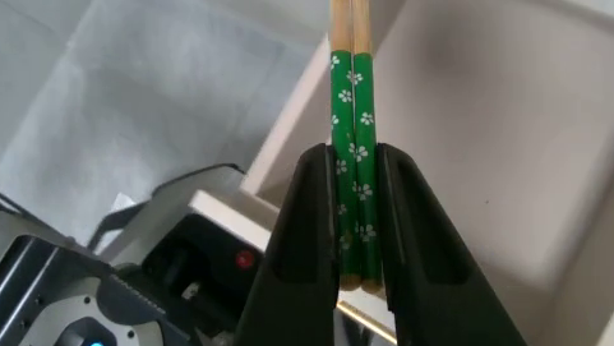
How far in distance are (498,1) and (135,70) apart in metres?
0.894

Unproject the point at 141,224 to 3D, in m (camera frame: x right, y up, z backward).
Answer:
(-0.291, -0.090, -0.745)

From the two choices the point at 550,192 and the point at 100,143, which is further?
the point at 100,143

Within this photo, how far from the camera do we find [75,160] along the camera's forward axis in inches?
44.60

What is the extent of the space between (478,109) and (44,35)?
1.074 meters

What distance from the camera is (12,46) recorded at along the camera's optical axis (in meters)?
1.027

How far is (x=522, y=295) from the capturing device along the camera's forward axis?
19.05 inches

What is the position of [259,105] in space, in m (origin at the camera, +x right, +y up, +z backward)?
(-0.109, 0.157, -0.977)

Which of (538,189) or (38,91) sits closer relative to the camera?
(538,189)

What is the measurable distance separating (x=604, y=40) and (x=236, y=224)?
0.462 metres

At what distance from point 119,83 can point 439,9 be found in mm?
873

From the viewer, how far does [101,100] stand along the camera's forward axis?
111.4 cm

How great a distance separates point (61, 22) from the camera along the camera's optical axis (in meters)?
1.084

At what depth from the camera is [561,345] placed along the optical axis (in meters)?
0.401

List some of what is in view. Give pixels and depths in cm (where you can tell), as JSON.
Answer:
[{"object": "chopsticks", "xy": [349, 15]}, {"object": "open drawer", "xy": [517, 105], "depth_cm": 49.8}]

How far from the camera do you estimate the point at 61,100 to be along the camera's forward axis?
3.806 feet

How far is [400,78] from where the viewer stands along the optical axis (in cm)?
53.5
